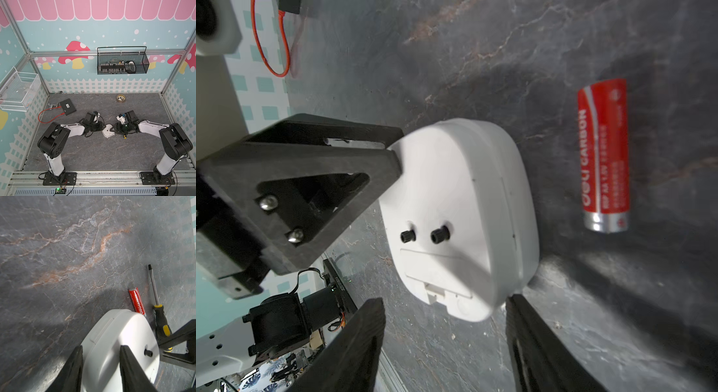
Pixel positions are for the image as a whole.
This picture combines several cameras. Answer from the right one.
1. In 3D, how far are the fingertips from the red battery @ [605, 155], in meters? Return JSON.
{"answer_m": 0.084}
